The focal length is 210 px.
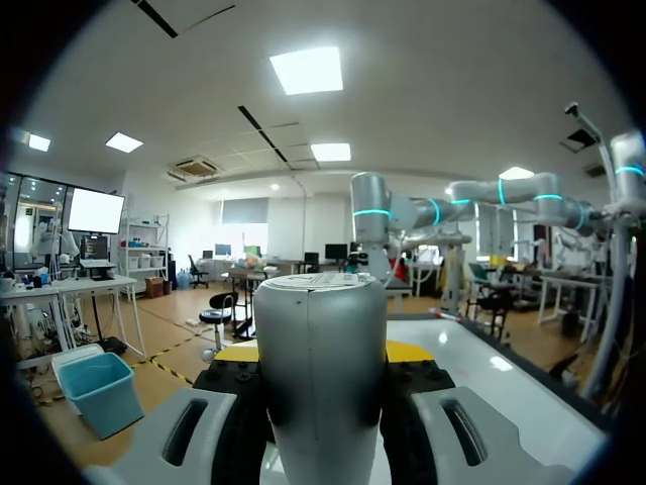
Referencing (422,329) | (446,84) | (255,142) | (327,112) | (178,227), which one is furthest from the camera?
(178,227)

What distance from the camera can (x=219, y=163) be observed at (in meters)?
3.430

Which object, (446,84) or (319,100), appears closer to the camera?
(446,84)

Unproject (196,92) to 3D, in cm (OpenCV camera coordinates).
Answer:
(-138.3, -165.5, 145.7)

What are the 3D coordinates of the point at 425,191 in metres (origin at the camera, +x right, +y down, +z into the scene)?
(2.321, -1.396, 4.598)

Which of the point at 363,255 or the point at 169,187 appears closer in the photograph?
the point at 363,255

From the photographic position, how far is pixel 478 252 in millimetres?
3957

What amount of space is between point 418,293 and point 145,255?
19.391ft

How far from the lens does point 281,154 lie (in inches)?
130.95

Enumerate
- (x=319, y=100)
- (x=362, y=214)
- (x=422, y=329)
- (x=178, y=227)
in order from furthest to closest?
(x=178, y=227)
(x=319, y=100)
(x=422, y=329)
(x=362, y=214)

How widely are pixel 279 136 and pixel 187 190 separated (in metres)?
3.228

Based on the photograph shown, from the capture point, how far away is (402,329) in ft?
2.127

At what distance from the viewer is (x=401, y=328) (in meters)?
0.662

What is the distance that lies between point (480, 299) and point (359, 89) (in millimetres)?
2777

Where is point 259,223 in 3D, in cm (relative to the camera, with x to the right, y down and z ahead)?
(-169.5, -65.2, 511.5)

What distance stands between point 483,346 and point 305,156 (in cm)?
367.6

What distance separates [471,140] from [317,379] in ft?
11.372

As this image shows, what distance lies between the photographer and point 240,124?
2.287 meters

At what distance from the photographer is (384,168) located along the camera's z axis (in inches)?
150.46

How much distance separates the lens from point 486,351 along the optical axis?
0.410 meters

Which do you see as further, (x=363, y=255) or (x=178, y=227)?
(x=178, y=227)

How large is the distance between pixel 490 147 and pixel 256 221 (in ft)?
17.014

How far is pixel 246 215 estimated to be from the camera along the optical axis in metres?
5.142
